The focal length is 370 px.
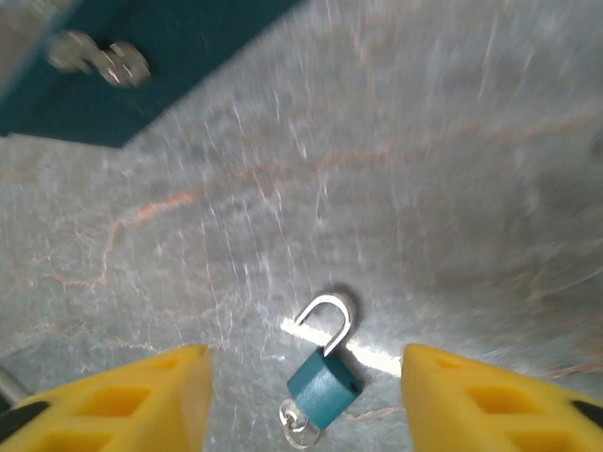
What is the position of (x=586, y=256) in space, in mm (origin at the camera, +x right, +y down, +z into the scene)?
(84, 10, 109)

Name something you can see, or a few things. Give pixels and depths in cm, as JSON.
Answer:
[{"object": "key", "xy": [301, 425], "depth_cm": 16.4}, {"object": "padlock", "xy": [324, 387], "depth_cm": 14.4}, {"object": "metal latch", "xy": [102, 58], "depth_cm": 15.3}]

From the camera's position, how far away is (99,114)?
0.192 meters

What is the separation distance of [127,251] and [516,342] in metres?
0.218

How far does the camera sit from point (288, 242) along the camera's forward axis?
0.550ft

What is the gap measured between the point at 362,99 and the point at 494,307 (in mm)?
91

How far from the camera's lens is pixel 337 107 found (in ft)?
0.502

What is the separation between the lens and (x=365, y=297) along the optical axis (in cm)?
14.8

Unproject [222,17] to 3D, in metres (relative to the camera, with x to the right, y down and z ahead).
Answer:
(-0.035, -0.088, 0.157)

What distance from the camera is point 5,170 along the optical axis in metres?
0.336

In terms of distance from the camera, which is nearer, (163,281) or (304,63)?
(304,63)

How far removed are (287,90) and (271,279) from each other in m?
0.087

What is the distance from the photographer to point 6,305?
341 mm

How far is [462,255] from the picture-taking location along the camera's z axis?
0.128 m

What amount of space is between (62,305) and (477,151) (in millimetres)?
306

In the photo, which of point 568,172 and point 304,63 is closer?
point 568,172

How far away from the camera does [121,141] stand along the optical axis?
22.6 centimetres

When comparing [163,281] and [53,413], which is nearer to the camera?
[53,413]
